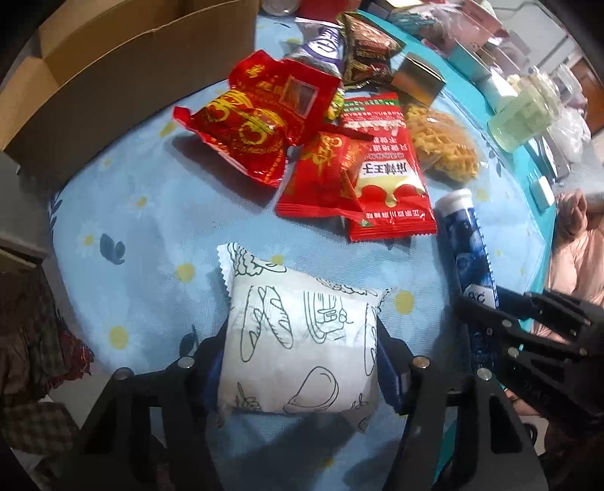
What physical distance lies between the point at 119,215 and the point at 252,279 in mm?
117

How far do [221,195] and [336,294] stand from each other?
0.312 ft

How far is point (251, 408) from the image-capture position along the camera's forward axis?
0.07 m

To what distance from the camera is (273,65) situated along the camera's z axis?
12.0 cm

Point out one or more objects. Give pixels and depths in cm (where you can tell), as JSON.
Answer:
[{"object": "red sauce-style packet", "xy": [389, 166], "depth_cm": 14.3}, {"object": "open cardboard box", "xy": [113, 71]}, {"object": "dark red packet", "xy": [368, 49]}]

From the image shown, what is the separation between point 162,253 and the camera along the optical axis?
0.410 ft

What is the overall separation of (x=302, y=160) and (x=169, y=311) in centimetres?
11.9

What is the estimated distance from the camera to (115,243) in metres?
0.12

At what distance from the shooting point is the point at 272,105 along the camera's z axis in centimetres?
13.2

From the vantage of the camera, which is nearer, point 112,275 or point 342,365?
point 342,365

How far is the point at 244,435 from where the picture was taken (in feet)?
0.35

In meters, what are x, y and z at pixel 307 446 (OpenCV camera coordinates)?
(0.004, 0.120, 0.109)

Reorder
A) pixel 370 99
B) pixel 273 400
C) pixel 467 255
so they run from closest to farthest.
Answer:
1. pixel 273 400
2. pixel 467 255
3. pixel 370 99

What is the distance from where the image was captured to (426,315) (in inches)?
5.60

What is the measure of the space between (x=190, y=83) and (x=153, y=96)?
3.4cm

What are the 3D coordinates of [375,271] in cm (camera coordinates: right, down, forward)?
(4.8, 1.1, 14.3)

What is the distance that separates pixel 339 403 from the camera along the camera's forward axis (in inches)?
3.12

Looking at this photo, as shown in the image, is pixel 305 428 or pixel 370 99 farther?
pixel 370 99
